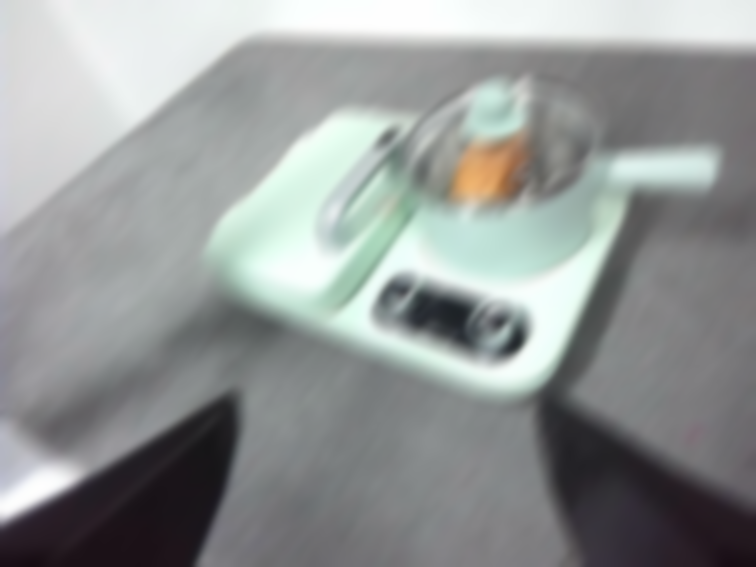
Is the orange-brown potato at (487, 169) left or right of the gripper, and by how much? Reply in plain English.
The arm's lateral step to align the jaws with the orange-brown potato at (487, 169) is 0.079m to the right.
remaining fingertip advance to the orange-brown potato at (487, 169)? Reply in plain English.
Depth-wise, along the approach, the orange-brown potato at (487, 169) lies in front of the fingers by 0.323m.
